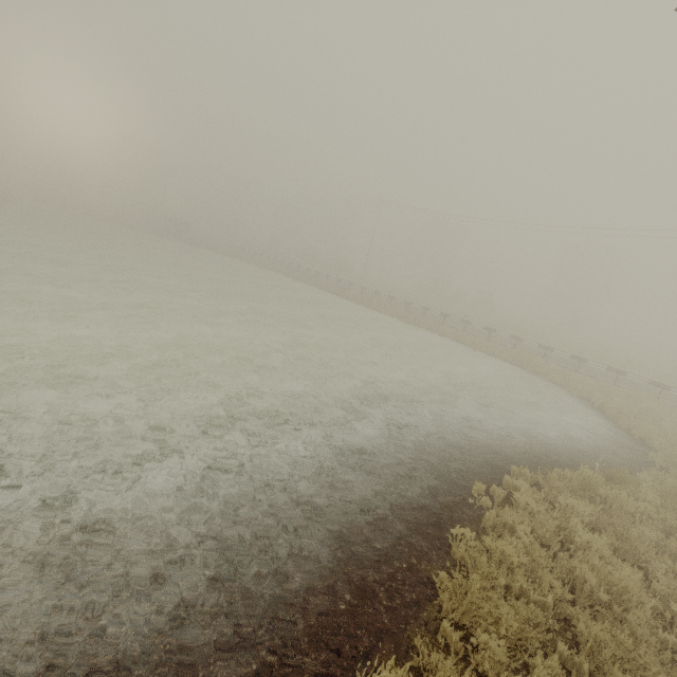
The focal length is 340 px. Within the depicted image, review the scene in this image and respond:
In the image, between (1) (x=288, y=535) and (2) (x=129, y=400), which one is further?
(2) (x=129, y=400)

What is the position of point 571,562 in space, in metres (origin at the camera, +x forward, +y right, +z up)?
(5.25, 3.62, -3.47)

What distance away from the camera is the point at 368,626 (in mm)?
4227

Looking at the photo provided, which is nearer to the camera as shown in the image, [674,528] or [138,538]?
[138,538]

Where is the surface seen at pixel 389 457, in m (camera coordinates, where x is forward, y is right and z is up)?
(8.07, 1.22, -2.84)

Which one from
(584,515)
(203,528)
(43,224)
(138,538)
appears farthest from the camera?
(43,224)

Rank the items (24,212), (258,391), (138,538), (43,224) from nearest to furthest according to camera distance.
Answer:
(138,538) < (258,391) < (43,224) < (24,212)

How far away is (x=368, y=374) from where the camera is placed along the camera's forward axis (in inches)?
542

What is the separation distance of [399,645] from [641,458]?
11.8 meters

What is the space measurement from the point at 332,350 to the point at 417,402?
5.49 metres

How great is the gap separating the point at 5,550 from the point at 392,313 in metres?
26.5

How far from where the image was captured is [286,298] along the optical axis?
27047 millimetres

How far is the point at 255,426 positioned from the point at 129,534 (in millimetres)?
3633

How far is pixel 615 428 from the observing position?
44.7ft

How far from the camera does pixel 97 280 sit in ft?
65.6

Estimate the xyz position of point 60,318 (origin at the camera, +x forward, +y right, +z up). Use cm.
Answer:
(1301, -1067, 75)

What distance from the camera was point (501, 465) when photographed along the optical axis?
28.8 feet

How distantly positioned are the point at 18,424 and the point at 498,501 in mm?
9880

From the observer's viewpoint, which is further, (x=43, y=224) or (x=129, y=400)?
(x=43, y=224)

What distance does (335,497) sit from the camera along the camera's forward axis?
636 centimetres

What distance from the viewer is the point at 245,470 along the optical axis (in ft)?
21.8
